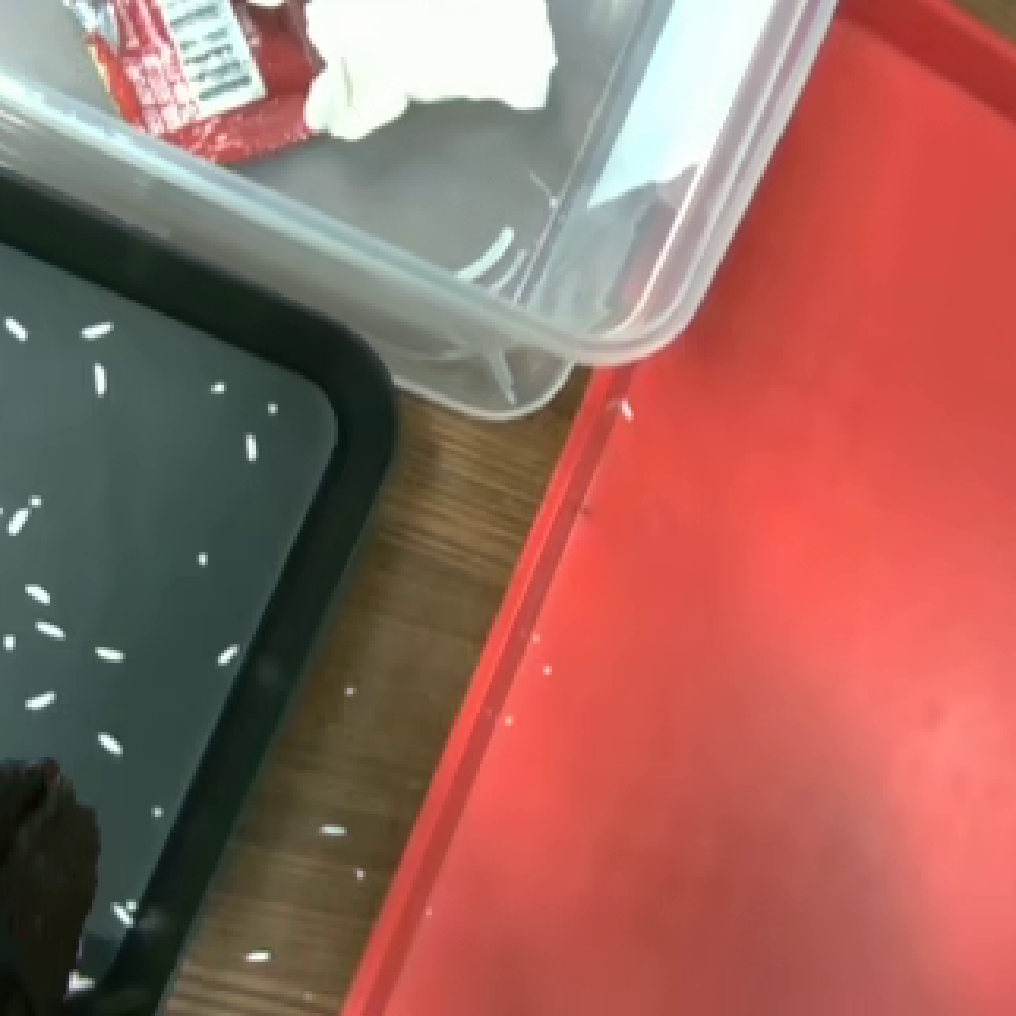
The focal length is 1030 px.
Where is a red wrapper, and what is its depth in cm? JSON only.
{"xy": [212, 67], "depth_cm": 24.4}
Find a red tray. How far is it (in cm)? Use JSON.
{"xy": [948, 541], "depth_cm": 33.0}
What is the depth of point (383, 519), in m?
0.273
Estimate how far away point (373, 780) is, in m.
0.272
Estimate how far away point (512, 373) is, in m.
0.276
